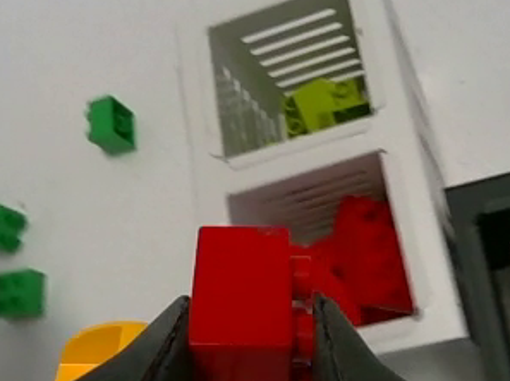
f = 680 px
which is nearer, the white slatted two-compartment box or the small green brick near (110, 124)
the white slatted two-compartment box
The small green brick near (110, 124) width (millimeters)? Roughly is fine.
33mm
